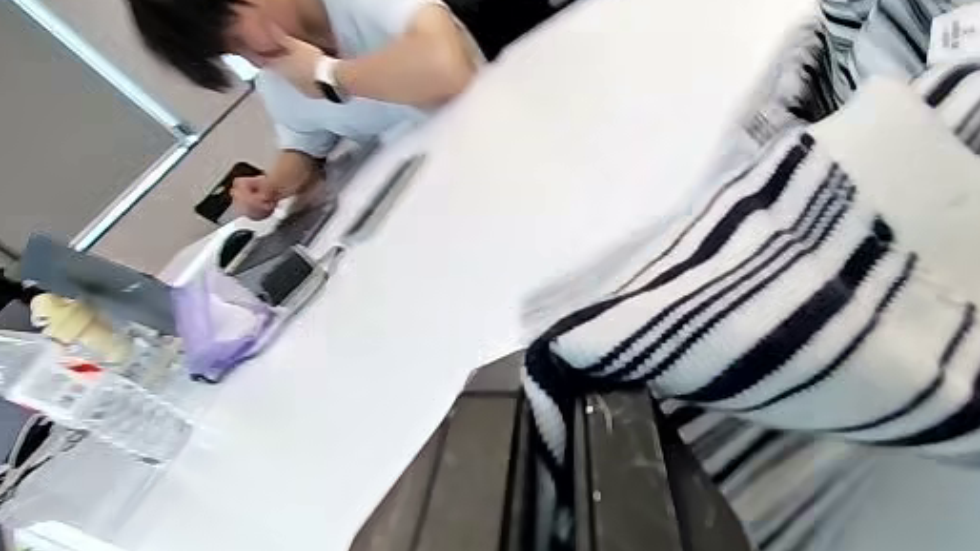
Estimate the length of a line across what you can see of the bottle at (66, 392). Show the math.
Physical size ≈ 5.9 cm
Edges: (54, 419), (82, 361)
Size in pixels = √((82 - 54)² + (419 - 361)²) = 64 px
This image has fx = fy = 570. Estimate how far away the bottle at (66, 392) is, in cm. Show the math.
Distance = focal length · physical size / size in pixels = 570 · 5.9 / 64 = 52.5 cm
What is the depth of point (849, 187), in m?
0.08
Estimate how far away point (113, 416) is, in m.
0.58
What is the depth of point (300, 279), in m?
0.72
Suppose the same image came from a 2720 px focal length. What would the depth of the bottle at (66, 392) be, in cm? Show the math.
Distance = focal length · physical size / size in pixels = 2720 · 5.9 / 64 = 250.8 cm
